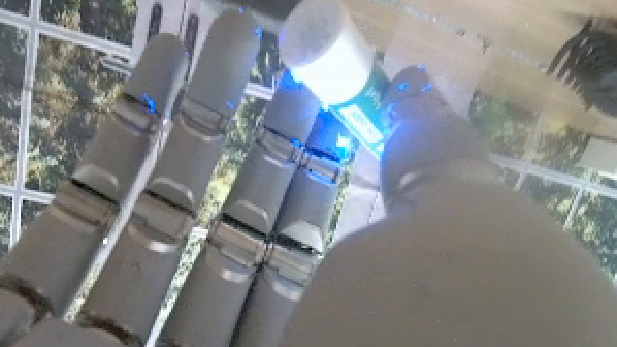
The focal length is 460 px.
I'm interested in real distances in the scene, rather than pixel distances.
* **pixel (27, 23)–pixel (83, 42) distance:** 0.065 m
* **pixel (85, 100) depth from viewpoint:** 0.570 m
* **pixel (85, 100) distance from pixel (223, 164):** 0.192 m
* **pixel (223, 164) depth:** 0.635 m
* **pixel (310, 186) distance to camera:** 0.130 m
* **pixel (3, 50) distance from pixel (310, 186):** 0.566 m
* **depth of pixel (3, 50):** 0.535 m
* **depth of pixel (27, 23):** 0.538 m
